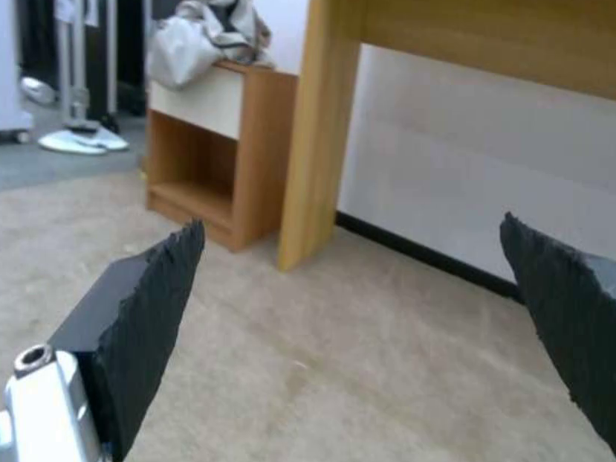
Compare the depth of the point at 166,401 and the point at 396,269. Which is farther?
the point at 396,269

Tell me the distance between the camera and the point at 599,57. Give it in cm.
roughly 104.9 cm

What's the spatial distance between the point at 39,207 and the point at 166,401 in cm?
roughly 88.1 cm

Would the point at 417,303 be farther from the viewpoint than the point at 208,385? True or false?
true

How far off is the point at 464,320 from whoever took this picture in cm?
roughly 113.8 cm

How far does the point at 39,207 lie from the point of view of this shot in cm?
roughly 124.3 cm

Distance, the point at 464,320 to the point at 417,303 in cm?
roughly 15.0 cm

